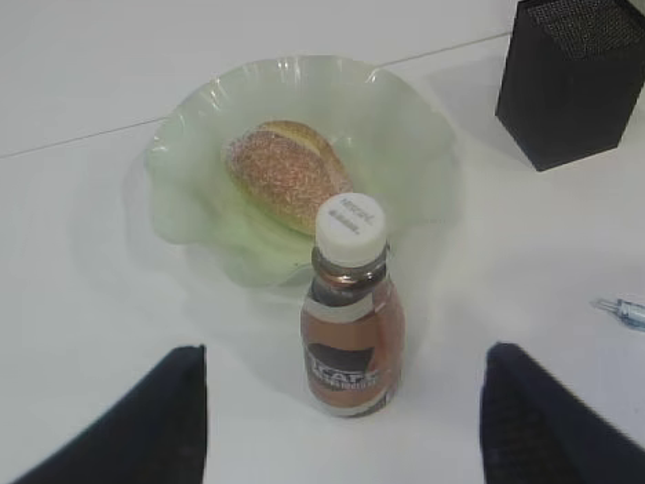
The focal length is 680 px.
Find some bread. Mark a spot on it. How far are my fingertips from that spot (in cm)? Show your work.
Where the fingertips would meet: at (345, 394), depth ~ 12.0 cm
Bread: at (283, 164), depth ~ 45.6 cm
Forward = object depth - fingertip depth = 45.6 - 12.0 = 33.6 cm
Right of the fingertips ~ -3.6 cm
Down from the fingertips ~ -6.6 cm
Distance = sqrt(forward**2 + right**2 + down**2) = sqrt(33.6**2 + (-3.6)**2 + (-6.6)**2) = 34.4 cm
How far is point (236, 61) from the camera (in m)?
0.621
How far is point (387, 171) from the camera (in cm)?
51.8
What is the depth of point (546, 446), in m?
0.090
